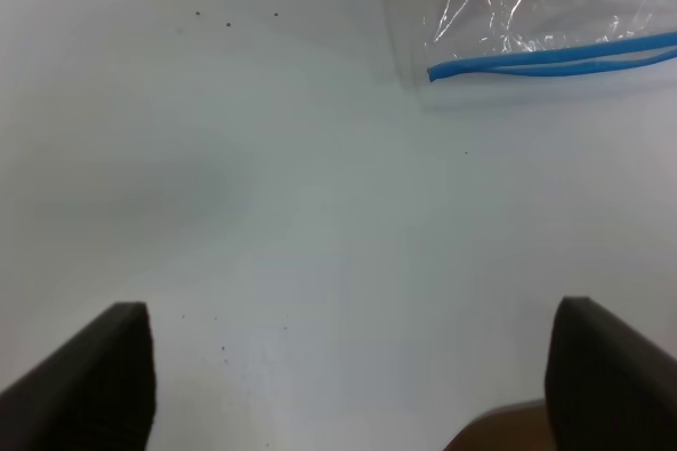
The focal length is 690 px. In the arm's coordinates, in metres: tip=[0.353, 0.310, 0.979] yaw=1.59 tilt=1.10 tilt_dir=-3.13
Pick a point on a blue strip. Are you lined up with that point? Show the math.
Blue strip: pixel (494, 63)
Going straight down, the gripper lands: below the image
Gap right in the image ≈ 0.108 m
Gap up in the image ≈ 0.289 m
Image right, in the arm's axes = (cos(yaw), sin(yaw)) = (cos(1.59), sin(1.59)) = (-0.019, 1.000)
Image up, in the arm's axes = (-sin(yaw), cos(yaw)) = (-1.000, -0.019)
Move = gap right × image right + gap up × image up = 0.108 × (-0.019, 1.000) + 0.289 × (-1.000, -0.019) = (-0.291, 0.103) m
Target = tip + move = (0.353, 0.310) + (-0.291, 0.103) = (0.062, 0.413) m
Distance to move = √((-0.291)² + 0.103²) = 0.309 m
Lined up (within 0.02 m)? 0.309 ≥ 0.02, so no
